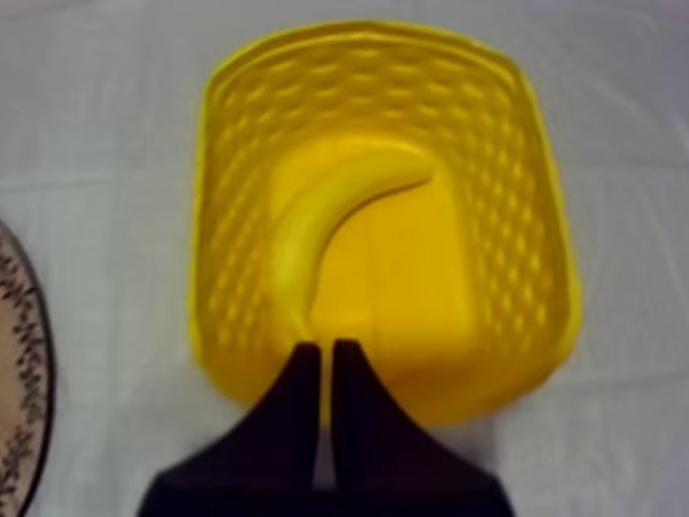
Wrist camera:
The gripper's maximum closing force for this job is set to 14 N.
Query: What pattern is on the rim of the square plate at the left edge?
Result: The plate's edge is curved, not square; dark leafy pattern.
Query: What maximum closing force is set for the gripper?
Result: 14 N
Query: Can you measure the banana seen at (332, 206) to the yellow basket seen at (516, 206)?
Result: 4.5 in
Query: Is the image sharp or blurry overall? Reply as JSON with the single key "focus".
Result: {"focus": "blurry"}
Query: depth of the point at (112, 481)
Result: 11.3 in
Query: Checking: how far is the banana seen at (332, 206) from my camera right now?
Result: 13.4 in
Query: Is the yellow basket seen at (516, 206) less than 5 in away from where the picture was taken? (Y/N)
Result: N
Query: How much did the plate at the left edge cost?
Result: The photo can't show what the plate cost.
